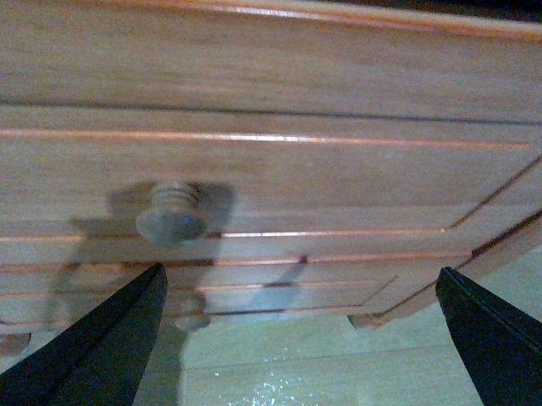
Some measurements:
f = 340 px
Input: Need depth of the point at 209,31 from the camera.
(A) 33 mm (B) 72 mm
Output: (B) 72 mm
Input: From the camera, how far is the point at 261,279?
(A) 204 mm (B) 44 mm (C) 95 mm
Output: (A) 204 mm
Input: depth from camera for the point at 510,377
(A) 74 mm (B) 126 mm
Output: (A) 74 mm
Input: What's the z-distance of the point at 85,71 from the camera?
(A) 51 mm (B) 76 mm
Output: (B) 76 mm
